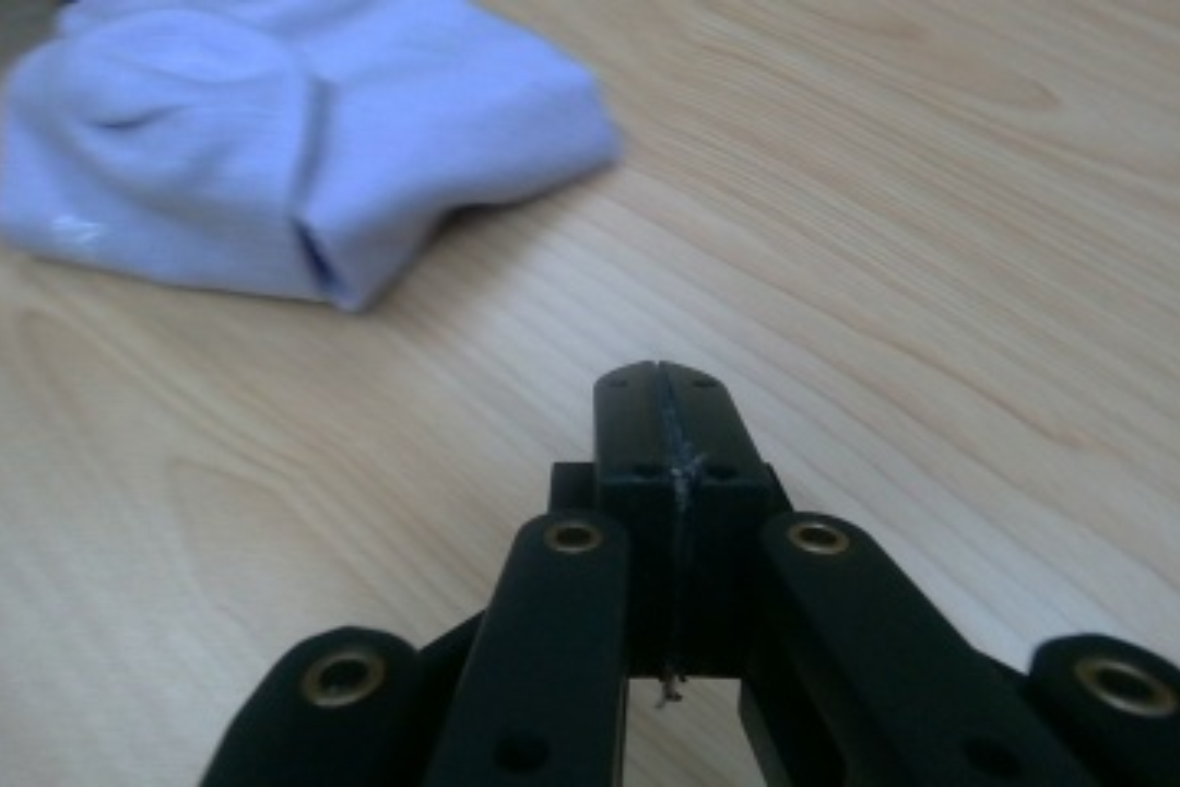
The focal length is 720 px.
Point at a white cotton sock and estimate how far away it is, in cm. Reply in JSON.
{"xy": [460, 119], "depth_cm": 16.3}
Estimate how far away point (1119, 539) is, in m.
0.145
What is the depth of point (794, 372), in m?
0.162
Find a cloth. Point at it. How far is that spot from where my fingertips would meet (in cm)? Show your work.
Where the fingertips would meet: pixel (638, 434), depth ≈ 11.2 cm
Cloth: pixel (247, 139), depth ≈ 14.9 cm
Forward = object depth − fingertip depth = 14.9 − 11.2 = 3.7 cm
Right of the fingertips ≈ -7.9 cm
Down from the fingertips ≈ -6.0 cm
Distance = √(forward² + right² + down²) = √(3.7² + (-7.9)² + (-6.0)²) = 10.6 cm
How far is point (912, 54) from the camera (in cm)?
20.7
